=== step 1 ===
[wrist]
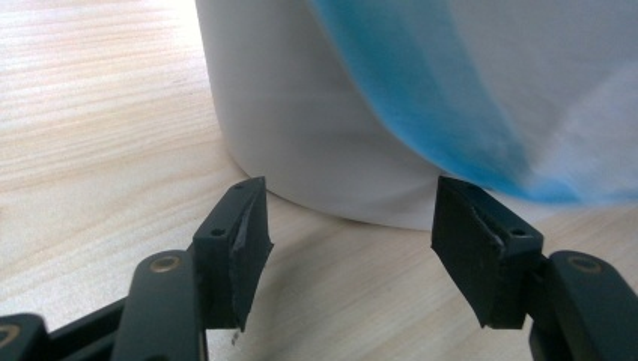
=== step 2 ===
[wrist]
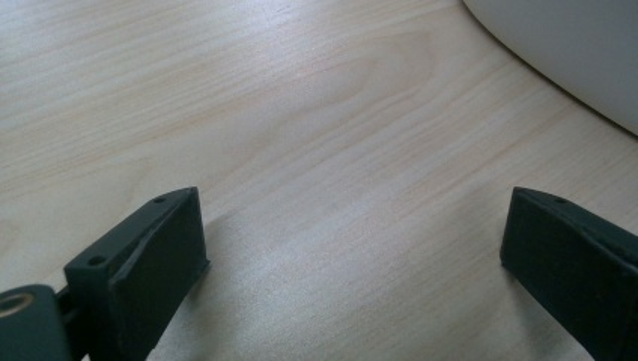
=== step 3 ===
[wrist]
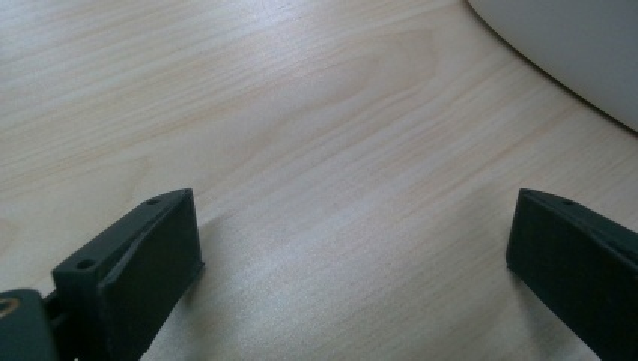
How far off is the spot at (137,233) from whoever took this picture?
around 65 mm
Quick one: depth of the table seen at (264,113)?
around 125 mm
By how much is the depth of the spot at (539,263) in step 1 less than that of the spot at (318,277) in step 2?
31 mm
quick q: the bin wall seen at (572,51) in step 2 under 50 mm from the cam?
no
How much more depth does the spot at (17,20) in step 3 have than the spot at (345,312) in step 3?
around 54 mm
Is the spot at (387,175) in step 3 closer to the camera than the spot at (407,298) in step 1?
yes
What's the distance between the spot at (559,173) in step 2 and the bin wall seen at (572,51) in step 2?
around 47 mm
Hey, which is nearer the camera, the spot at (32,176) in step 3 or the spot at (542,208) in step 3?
the spot at (542,208) in step 3
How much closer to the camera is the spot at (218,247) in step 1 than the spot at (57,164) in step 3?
45 mm
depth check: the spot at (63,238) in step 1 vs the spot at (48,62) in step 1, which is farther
the spot at (48,62) in step 1
